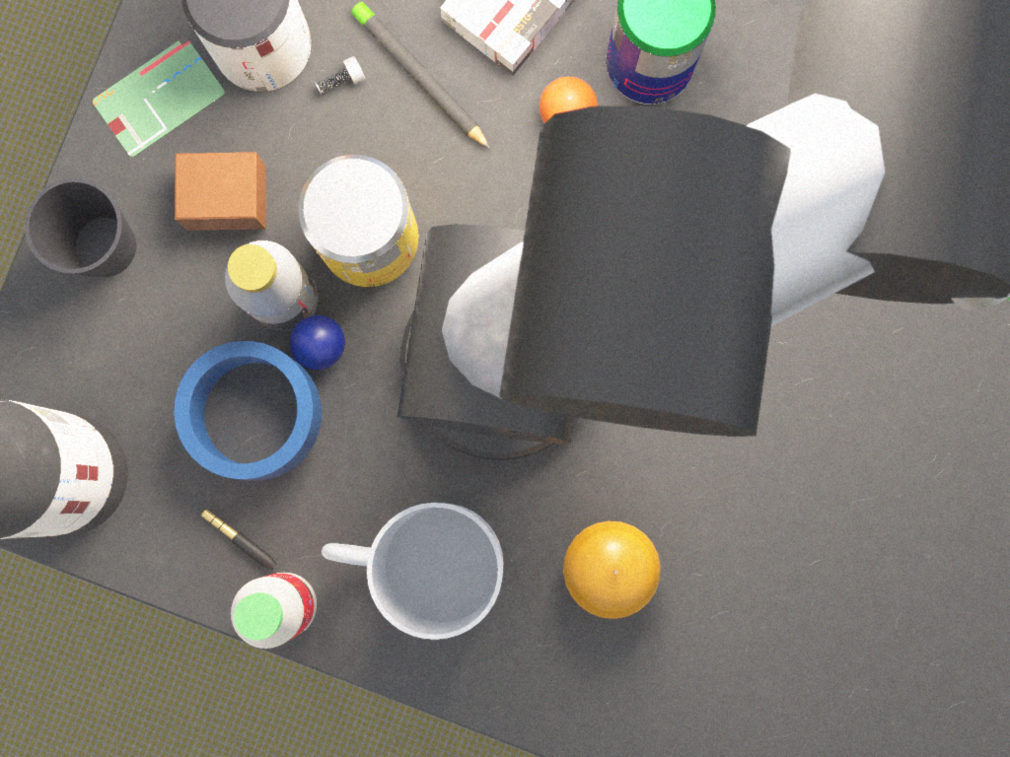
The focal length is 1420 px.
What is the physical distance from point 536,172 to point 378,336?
1.520 ft

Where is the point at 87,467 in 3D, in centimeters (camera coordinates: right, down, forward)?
(-27.7, 5.9, 94.0)

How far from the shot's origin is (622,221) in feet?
1.81

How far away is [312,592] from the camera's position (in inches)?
40.18

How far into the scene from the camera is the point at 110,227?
1052mm

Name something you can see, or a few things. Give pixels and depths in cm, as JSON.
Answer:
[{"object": "can", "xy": [657, 46], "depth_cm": 94.2}, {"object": "marker", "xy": [418, 72], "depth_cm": 105.4}]

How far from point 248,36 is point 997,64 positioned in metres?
0.53

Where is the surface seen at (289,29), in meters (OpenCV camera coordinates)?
(-0.150, -0.243, 0.984)

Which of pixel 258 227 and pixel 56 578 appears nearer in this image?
pixel 258 227

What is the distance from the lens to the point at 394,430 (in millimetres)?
1042

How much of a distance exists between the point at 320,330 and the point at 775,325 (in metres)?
0.33

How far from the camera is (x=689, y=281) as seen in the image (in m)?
0.55

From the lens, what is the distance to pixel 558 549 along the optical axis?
103.3 centimetres

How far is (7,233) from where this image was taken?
168.6cm

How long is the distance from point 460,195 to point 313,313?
0.14 m

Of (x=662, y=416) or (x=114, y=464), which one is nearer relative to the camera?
(x=662, y=416)

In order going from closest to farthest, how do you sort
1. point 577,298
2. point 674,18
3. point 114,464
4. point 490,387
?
point 577,298 < point 490,387 < point 674,18 < point 114,464

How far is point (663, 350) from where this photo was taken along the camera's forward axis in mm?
545
